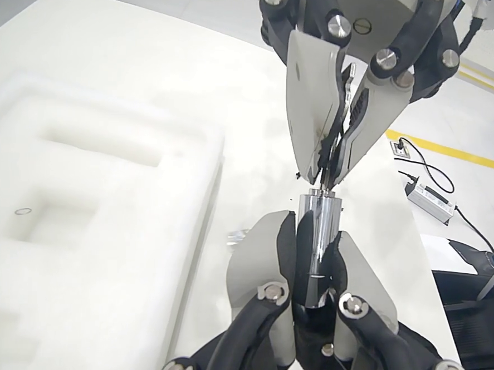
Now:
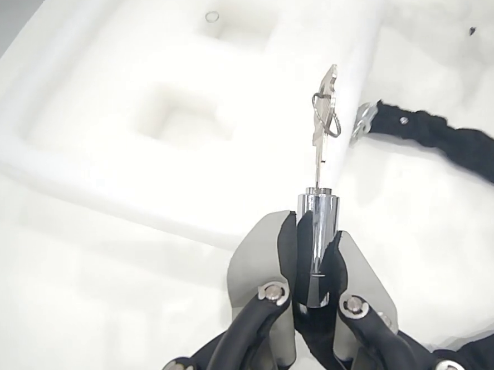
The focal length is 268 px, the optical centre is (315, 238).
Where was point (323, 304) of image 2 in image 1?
moved
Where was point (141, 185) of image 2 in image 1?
out of view
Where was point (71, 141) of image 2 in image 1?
out of view
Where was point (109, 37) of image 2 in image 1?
out of view
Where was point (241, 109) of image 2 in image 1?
[43, 322]
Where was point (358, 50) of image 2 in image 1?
[181, 233]
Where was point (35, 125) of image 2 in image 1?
out of view
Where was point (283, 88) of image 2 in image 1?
[95, 288]
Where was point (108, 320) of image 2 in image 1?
out of view
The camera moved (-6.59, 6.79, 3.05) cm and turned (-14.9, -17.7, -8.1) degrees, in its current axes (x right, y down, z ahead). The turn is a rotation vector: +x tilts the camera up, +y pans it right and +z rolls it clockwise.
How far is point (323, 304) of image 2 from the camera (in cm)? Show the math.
Match in image 1: it moved, so can't triangulate
Depth ≈ 11.2 cm
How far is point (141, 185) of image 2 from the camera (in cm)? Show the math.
Match in image 1: out of view, so can't triangulate
Depth ≈ 14.1 cm
